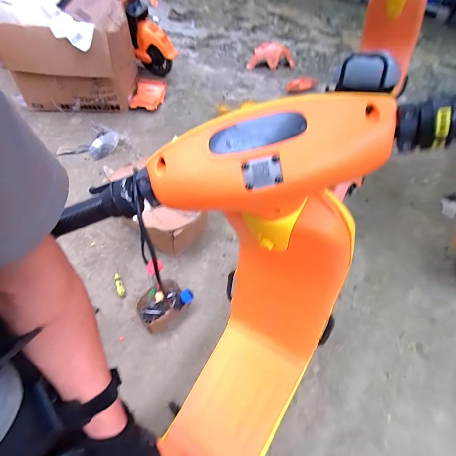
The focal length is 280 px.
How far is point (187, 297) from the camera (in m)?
0.644
